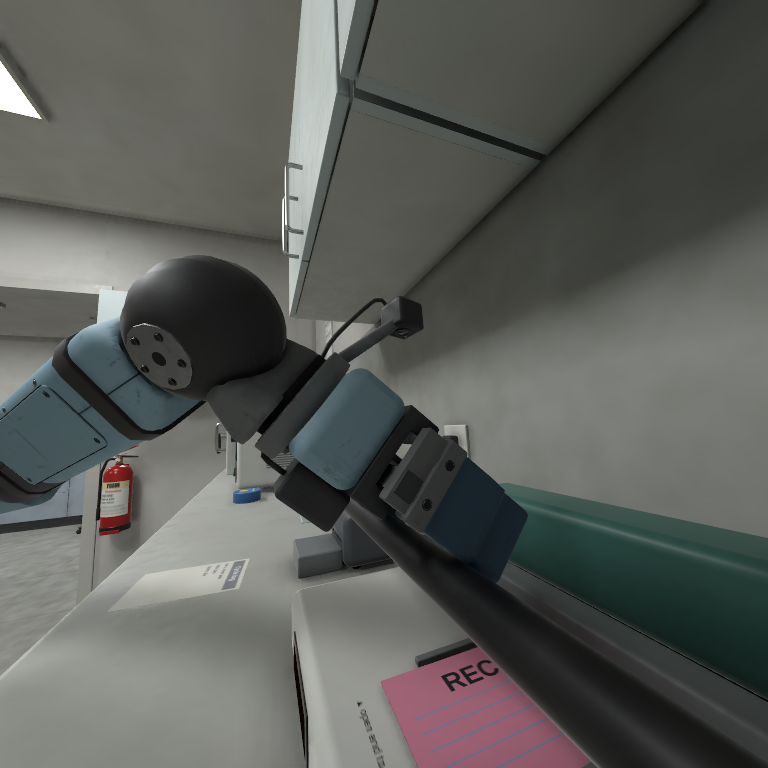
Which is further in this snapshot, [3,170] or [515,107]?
[3,170]

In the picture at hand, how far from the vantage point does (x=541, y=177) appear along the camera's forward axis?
0.479 meters

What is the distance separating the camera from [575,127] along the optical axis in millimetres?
427

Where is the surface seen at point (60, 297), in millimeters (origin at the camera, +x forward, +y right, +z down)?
(2137, -2227, -595)

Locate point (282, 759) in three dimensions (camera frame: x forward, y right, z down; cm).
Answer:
(19.9, -6.5, 24.0)

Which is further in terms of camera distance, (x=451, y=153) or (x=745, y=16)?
(x=451, y=153)

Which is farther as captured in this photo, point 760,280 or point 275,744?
point 760,280

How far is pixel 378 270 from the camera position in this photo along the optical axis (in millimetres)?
790

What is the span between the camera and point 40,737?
0.222 m

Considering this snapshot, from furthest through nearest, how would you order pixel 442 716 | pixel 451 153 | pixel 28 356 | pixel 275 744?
1. pixel 28 356
2. pixel 451 153
3. pixel 275 744
4. pixel 442 716

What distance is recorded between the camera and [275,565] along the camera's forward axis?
1.594 ft

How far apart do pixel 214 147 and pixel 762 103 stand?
2.234m

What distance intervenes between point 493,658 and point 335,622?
0.181m

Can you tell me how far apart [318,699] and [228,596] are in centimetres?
29.6

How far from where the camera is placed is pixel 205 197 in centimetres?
210.7

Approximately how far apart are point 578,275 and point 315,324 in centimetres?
239.8

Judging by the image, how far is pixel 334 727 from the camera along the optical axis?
6.12 inches

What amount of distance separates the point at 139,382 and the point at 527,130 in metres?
0.544

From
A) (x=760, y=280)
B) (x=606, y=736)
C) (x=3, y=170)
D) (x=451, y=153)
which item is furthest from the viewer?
(x=3, y=170)

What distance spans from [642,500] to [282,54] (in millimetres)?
1963

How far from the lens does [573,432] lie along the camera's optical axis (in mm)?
429

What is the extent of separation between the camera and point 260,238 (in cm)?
257.5

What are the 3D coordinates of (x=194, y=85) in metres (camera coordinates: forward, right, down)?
(1.428, -0.872, -1.373)
